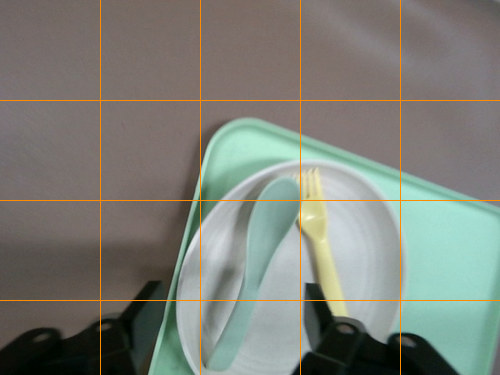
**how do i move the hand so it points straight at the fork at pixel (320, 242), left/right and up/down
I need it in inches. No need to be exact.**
3 to the right / 0 up

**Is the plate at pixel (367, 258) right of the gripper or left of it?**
right

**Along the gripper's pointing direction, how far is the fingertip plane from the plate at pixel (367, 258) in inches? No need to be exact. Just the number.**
4

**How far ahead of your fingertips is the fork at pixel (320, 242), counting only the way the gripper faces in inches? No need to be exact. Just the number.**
3

